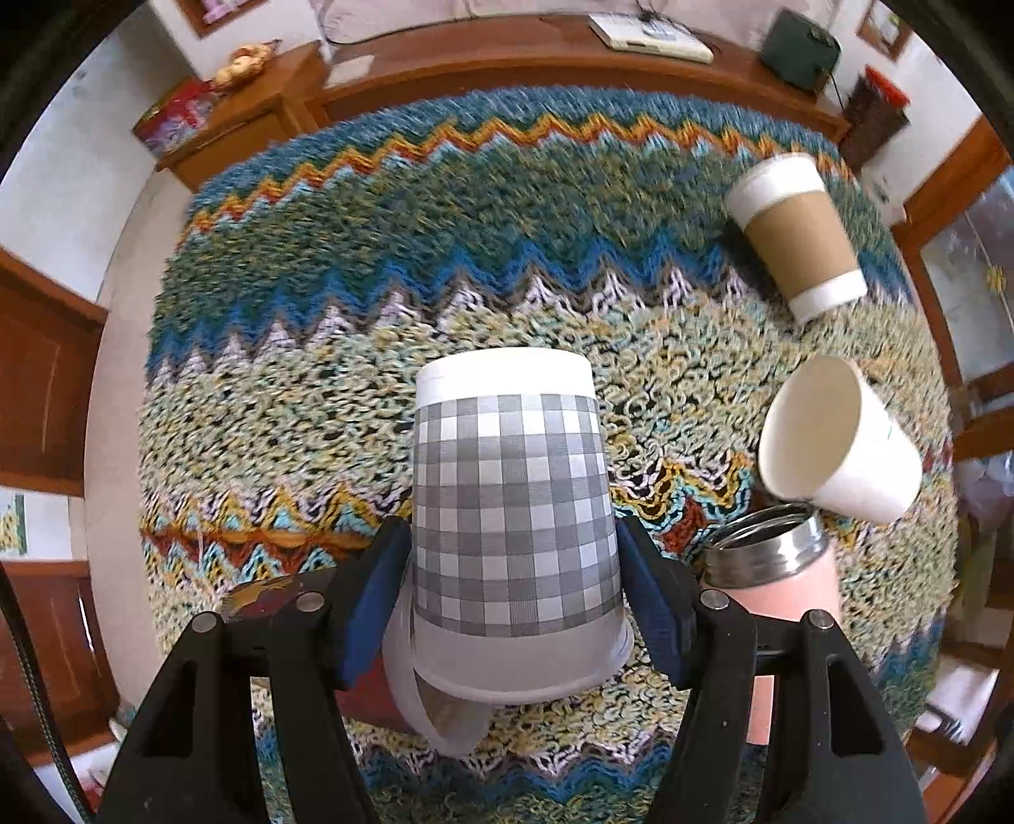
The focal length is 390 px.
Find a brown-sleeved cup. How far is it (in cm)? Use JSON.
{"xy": [779, 204], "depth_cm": 14.4}
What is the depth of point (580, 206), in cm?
20.6
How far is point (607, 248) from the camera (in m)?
0.201
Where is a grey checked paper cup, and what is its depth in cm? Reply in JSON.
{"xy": [515, 561], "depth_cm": 8.2}
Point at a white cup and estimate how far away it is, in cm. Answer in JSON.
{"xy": [832, 447], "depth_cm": 11.8}
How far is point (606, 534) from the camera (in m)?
0.092
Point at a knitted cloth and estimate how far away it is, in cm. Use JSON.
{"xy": [388, 241], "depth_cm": 20.9}
